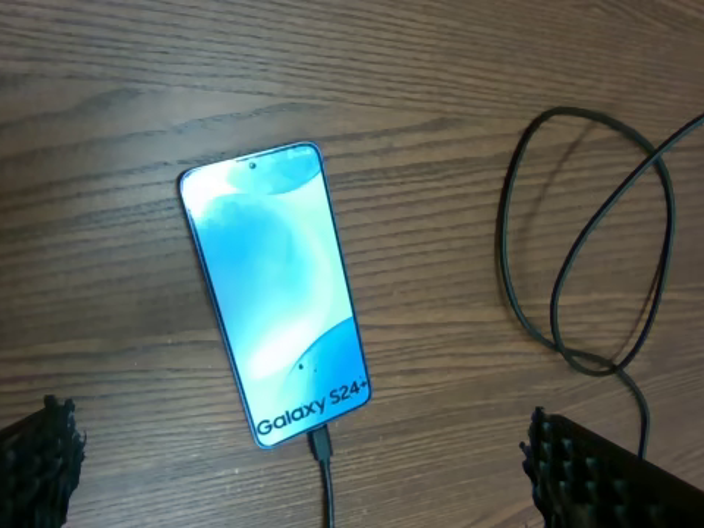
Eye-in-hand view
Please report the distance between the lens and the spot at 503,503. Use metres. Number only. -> 0.374
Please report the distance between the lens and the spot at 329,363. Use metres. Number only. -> 0.272
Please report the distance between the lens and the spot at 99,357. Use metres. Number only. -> 0.222
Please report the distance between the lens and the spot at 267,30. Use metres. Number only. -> 0.237
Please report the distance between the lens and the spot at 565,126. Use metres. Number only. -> 0.343
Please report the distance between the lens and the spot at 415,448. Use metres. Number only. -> 0.324
